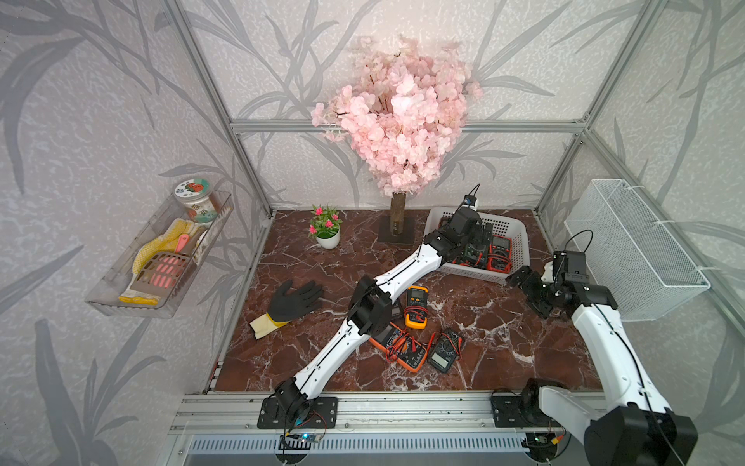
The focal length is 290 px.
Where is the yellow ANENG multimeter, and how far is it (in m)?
(416, 313), 0.888 m
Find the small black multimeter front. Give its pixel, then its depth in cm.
(444, 348), 82.7 cm
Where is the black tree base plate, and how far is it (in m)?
(406, 239), 1.132 m
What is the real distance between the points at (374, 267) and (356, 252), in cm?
10.2
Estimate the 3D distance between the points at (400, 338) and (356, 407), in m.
0.21
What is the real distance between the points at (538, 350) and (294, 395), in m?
0.70
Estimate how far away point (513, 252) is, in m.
1.03
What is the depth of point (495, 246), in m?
1.03
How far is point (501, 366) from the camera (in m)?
0.83
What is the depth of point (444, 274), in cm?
103.0
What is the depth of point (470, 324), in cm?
91.2
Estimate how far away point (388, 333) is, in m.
0.85
